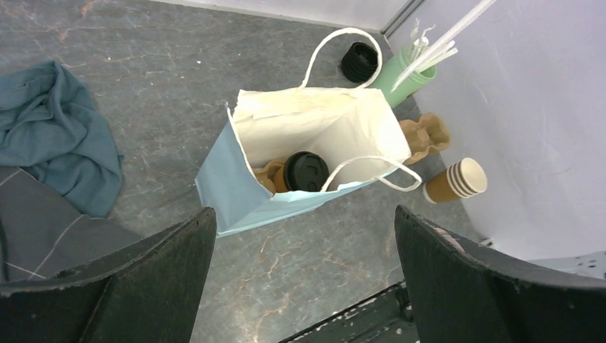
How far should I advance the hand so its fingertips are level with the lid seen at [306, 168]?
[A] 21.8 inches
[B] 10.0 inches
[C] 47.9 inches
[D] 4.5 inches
[B] 10.0 inches
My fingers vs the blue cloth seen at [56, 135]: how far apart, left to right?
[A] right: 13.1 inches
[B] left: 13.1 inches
[B] left: 13.1 inches
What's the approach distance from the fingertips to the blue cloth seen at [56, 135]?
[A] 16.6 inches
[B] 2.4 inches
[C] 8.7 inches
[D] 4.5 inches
[C] 8.7 inches
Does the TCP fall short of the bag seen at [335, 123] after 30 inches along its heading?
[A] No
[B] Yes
[A] No
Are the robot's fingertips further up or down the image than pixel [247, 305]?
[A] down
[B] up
[B] up
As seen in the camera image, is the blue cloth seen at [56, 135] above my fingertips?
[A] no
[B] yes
[B] yes
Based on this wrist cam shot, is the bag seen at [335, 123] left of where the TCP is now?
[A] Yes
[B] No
[B] No
